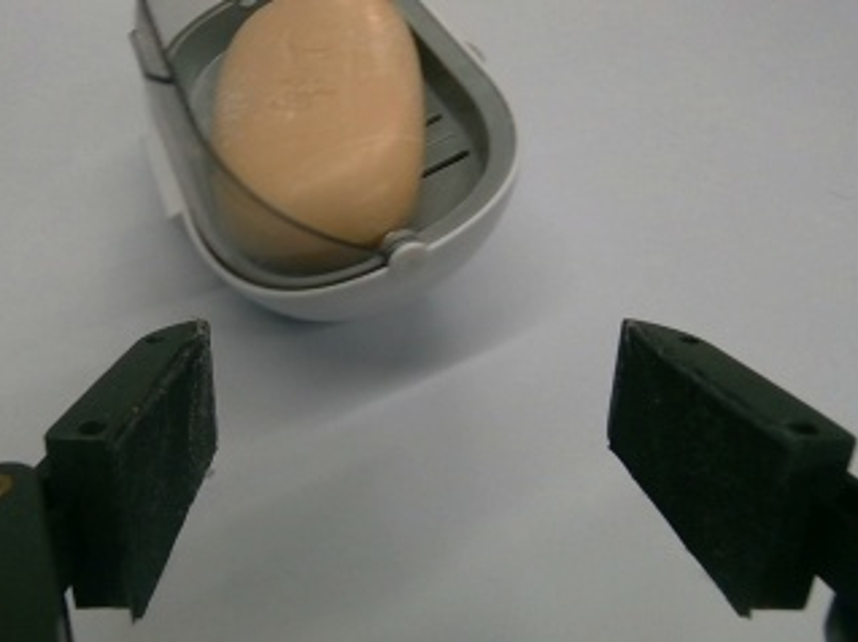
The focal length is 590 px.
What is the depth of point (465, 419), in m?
0.158
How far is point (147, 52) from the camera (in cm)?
17.5
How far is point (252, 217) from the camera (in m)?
0.139
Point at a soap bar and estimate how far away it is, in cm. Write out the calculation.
Pixel: (317, 111)
Edges: (211, 132), (422, 132)
Apparent size = 422 - 211 = 211 px
Physical size ~ 5.3 cm
Distance = focal length * physical size / apparent size = 590 * 5.3 / 211 = 14.8 cm
